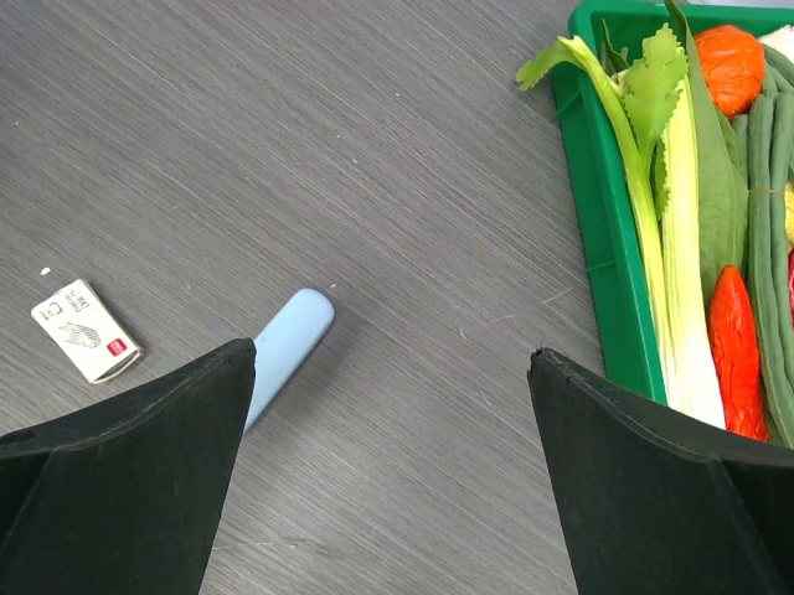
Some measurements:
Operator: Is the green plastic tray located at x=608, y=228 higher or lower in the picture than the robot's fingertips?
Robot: higher
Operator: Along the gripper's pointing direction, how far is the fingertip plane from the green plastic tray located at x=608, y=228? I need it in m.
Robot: approx. 0.168 metres
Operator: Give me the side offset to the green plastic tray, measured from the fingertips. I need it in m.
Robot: right by 0.146 metres
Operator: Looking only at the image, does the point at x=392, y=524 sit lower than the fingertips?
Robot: yes
